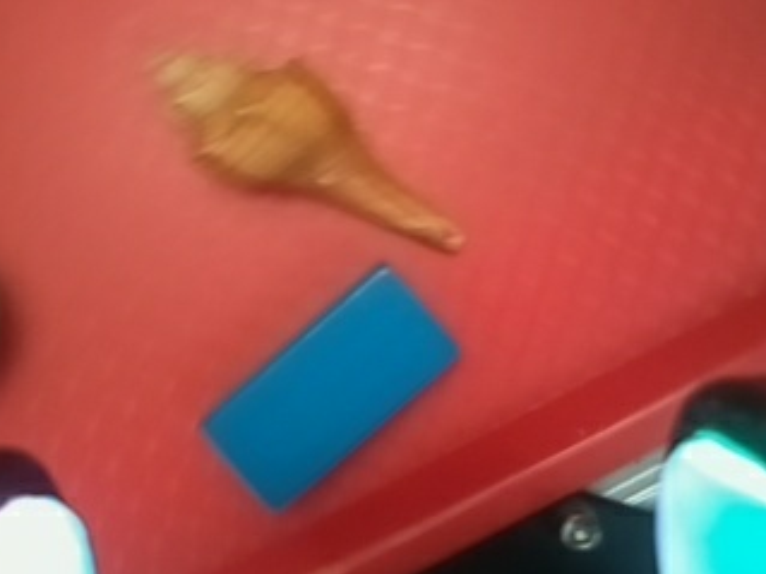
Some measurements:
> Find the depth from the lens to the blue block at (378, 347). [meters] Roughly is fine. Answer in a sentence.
The range from the camera to the blue block at (378, 347) is 0.19 meters.
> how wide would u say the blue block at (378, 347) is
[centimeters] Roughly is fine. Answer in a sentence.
The real-world width of the blue block at (378, 347) is close to 3 centimeters.
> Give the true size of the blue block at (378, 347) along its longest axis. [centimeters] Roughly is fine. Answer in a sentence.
Along its longest axis, the blue block at (378, 347) measures 6 centimeters.
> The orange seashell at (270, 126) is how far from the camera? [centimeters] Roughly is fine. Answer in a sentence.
The distance between the lens and the orange seashell at (270, 126) is 18 centimeters.
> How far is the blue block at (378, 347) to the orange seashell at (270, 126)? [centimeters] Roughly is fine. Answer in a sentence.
Taking depth into account, the blue block at (378, 347) and the orange seashell at (270, 126) are 6 centimeters apart.
